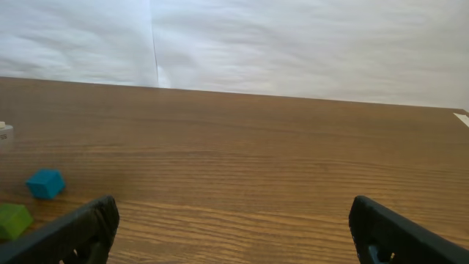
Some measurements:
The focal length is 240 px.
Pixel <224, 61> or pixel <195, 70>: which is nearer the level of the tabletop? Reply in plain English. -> Pixel <195, 70> is lower.
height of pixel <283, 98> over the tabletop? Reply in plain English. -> It's 0.000 m up.
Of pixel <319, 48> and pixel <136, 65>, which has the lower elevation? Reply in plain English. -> It's pixel <136, 65>.
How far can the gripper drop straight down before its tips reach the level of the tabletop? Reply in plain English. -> The tips are 0.173 m up.
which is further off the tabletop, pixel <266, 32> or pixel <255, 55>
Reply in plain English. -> It's pixel <266, 32>.
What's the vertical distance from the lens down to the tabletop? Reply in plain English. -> It's 0.252 m up.
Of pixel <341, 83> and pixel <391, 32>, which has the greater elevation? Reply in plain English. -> It's pixel <391, 32>.
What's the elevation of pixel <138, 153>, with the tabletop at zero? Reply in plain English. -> Its height is 0.000 m.
